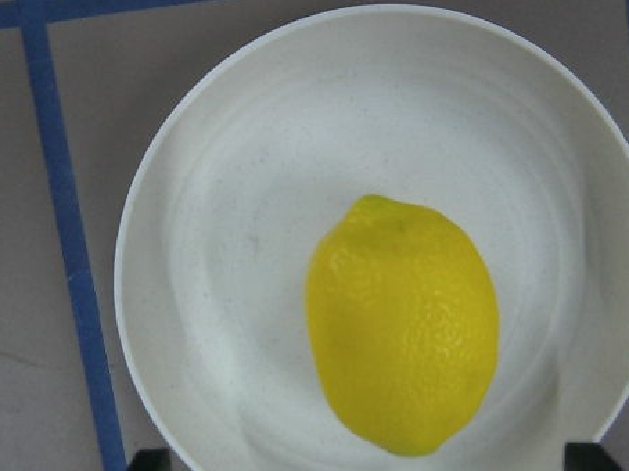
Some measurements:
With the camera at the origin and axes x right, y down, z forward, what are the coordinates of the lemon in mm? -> (26, 19, 198)
